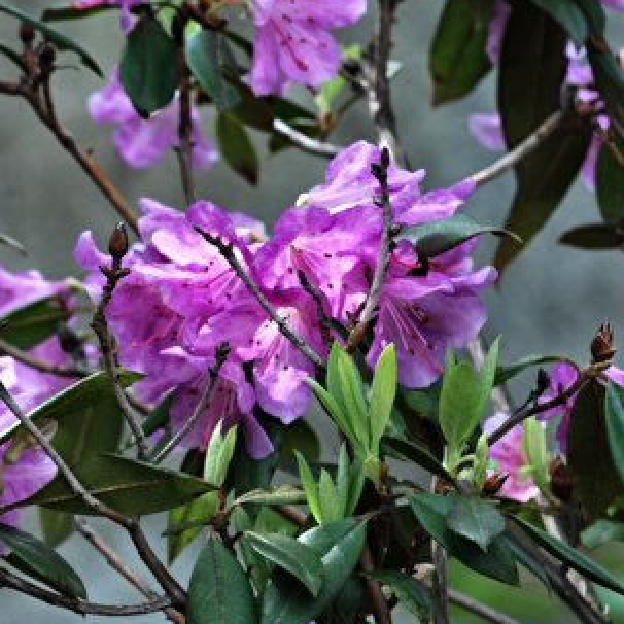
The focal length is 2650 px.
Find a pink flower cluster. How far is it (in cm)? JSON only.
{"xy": [299, 291], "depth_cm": 58.0}
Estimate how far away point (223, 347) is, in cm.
56.6
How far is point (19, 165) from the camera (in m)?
1.303
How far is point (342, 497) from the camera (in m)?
0.562
